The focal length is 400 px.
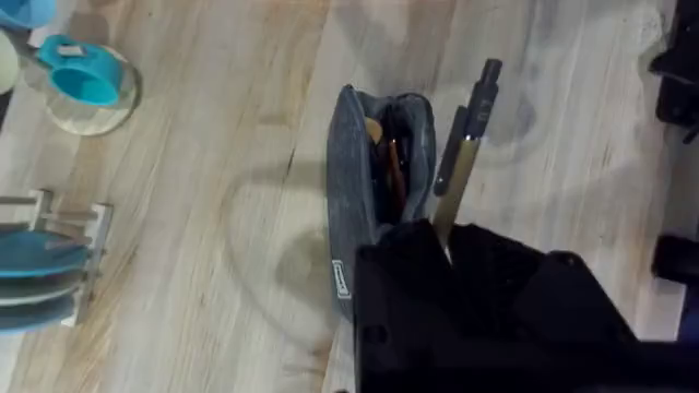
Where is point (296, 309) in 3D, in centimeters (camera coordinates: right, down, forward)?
(-5.3, 11.6, 42.5)

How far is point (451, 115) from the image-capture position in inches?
17.32

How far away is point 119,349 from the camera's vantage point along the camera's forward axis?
0.42 meters

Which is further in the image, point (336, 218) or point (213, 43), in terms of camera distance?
point (213, 43)

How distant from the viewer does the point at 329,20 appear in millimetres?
446

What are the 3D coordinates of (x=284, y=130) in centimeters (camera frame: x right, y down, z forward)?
(-6.8, -7.7, 43.7)

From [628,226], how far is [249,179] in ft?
1.37

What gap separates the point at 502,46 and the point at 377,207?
237mm

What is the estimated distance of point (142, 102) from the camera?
0.44 meters

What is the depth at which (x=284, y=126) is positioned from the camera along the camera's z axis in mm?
438

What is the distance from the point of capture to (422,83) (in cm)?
44.2

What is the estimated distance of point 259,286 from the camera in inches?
16.77

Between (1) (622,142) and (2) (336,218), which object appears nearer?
(2) (336,218)

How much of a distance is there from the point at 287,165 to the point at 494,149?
0.746 feet

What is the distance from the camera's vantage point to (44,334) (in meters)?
0.42

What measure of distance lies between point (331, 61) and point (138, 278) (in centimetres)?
31.6

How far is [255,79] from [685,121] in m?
0.47

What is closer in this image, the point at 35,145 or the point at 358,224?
the point at 358,224

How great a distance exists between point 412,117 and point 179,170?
0.836 feet

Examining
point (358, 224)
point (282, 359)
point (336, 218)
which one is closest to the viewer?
point (358, 224)

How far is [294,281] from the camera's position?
0.43 metres

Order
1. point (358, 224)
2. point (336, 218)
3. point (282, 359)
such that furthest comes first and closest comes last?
point (282, 359) > point (336, 218) > point (358, 224)

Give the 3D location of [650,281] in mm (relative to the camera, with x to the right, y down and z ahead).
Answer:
(329, 87, 430)
